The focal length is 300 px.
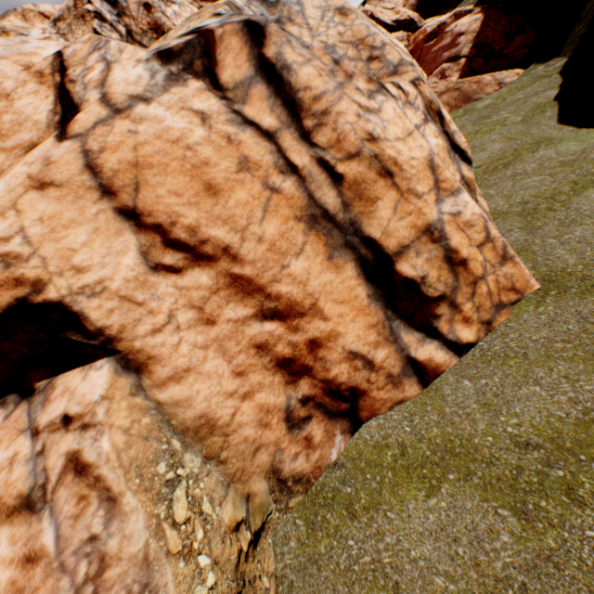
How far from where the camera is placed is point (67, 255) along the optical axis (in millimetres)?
4164

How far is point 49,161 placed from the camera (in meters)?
4.44

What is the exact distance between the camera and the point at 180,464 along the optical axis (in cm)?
412

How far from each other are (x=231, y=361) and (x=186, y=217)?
243 cm

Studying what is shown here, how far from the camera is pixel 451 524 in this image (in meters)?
4.24

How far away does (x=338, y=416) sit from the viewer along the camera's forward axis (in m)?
5.40

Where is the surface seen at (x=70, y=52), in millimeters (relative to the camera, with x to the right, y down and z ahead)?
(-4113, -4432, 5383)

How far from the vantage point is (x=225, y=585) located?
3703 mm

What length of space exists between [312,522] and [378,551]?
1.07 meters

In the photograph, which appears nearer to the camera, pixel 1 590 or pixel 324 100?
pixel 1 590

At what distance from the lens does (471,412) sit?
5.13 m

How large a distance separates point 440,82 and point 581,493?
22.4 m

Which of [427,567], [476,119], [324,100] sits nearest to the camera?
[427,567]

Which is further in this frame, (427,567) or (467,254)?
(467,254)

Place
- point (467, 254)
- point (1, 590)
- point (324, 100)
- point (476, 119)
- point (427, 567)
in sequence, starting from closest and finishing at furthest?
point (1, 590) < point (427, 567) < point (324, 100) < point (467, 254) < point (476, 119)

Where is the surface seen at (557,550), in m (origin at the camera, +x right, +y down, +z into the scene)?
(3.22, 3.14, 3.67)

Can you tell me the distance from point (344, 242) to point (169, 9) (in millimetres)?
53496

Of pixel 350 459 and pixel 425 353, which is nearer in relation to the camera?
pixel 350 459

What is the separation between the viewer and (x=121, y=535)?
3.13m

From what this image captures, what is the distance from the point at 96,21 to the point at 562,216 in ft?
168

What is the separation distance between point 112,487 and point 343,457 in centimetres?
359

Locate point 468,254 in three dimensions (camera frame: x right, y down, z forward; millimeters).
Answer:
(3493, -861, 6059)

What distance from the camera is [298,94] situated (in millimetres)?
5391
